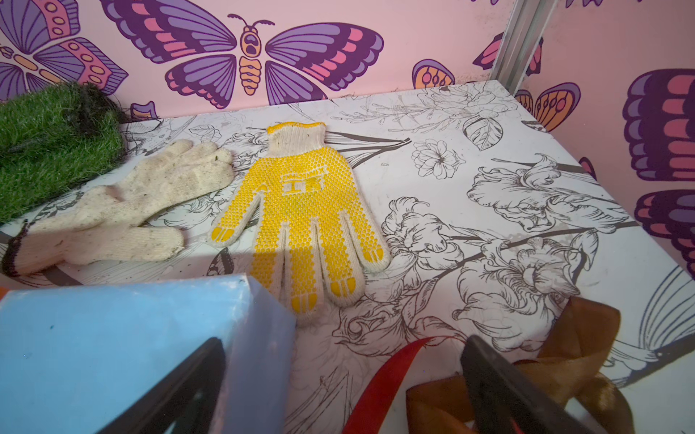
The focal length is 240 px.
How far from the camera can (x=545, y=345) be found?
157mm

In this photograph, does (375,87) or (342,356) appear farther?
(375,87)

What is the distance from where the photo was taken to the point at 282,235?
222mm

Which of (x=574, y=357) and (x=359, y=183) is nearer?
(x=574, y=357)

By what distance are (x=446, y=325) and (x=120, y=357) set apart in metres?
0.180

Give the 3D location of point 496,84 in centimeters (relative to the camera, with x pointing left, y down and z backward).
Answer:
(-23.3, -17.9, -36.5)

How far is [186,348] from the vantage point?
100mm

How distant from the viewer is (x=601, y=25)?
10.39 inches

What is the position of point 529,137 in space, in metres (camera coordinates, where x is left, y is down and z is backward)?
(-0.220, -0.082, -0.285)

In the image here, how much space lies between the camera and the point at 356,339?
0.560 feet

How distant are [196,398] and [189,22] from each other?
0.433m

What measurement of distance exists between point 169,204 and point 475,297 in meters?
0.296

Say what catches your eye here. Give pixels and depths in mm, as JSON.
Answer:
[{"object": "crumpled brown ribbon", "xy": [586, 337], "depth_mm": 142}, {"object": "blue box", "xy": [113, 337], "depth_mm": 105}, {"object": "white glove", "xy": [124, 210], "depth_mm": 256}, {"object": "yellow dotted glove", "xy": [304, 218], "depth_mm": 233}, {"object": "red ribbon", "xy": [383, 383], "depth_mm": 147}]

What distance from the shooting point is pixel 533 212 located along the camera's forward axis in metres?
0.222

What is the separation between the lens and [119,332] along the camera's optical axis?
10.6cm

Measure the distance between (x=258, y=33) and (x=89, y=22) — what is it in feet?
0.746

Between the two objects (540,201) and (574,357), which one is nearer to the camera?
(574,357)

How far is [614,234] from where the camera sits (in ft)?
0.663
